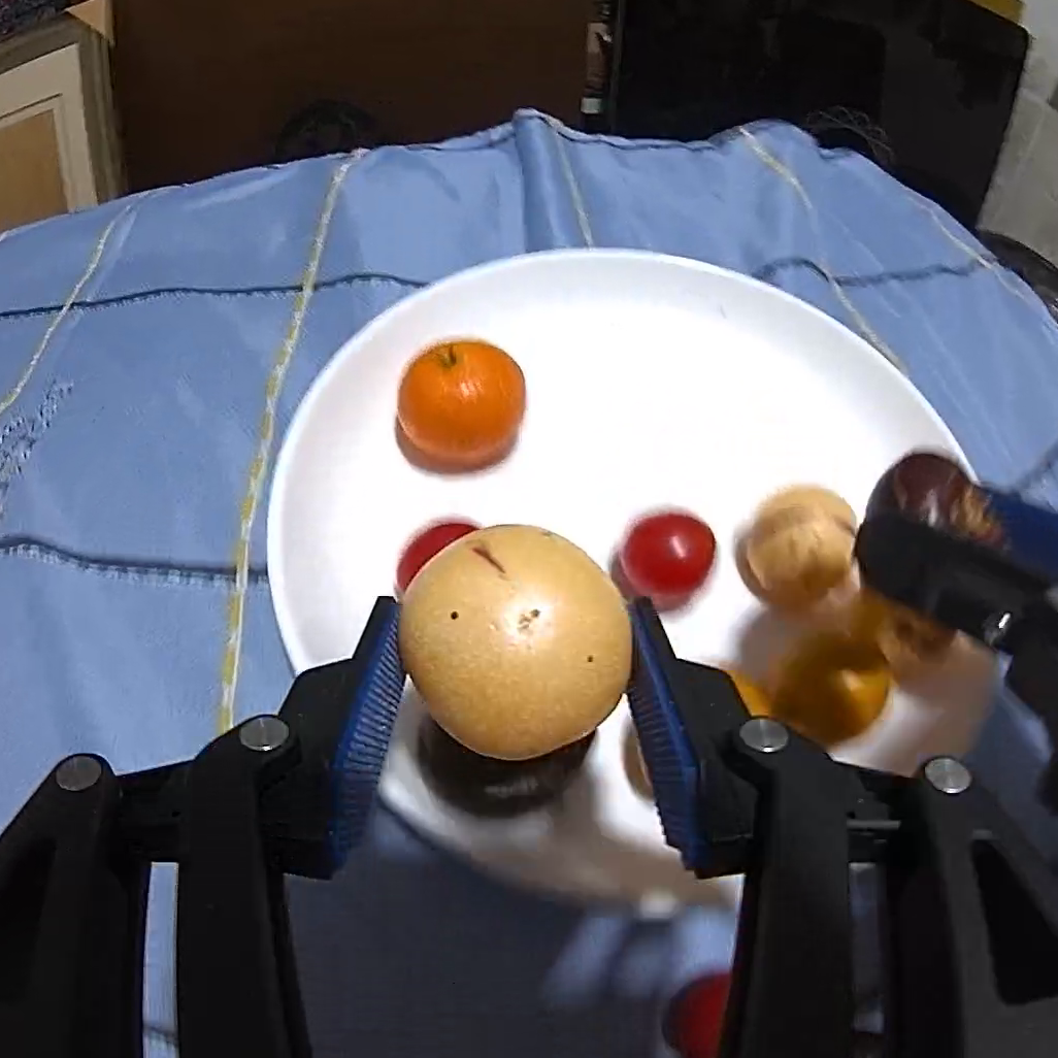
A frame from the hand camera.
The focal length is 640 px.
- Measure the width of the round tan pear from the image.
Options: 39 mm | 68 mm
- 39 mm
- Between the blue cloth and the round tan pear, which is at greater depth?
Options: the round tan pear | the blue cloth
- the blue cloth
- distance camera the pale fruit
Options: 91 mm | 22 mm | 45 mm | 184 mm
- 184 mm
- In this picture, how far from the camera is the white plate?
Options: 263 mm | 131 mm | 65 mm | 32 mm
- 263 mm
